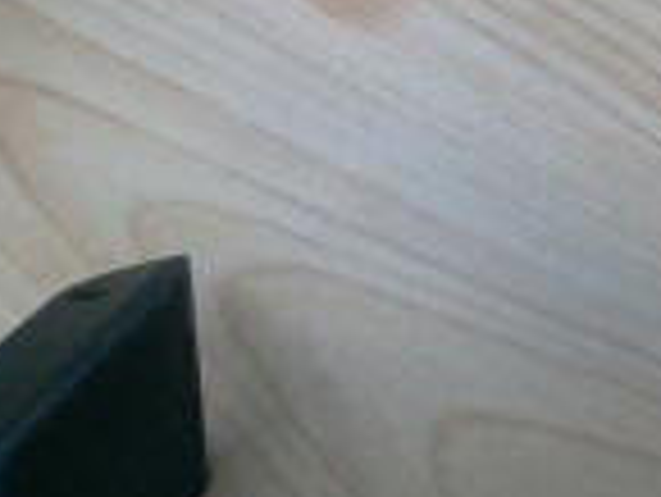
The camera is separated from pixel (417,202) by 4.6 inches.
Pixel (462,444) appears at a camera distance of 4.0 inches.
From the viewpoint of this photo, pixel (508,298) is 4.3 inches away.
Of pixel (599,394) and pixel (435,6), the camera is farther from pixel (435,6).
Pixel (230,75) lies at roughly 5.1 inches from the camera.
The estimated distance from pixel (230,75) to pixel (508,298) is 1.8 inches.
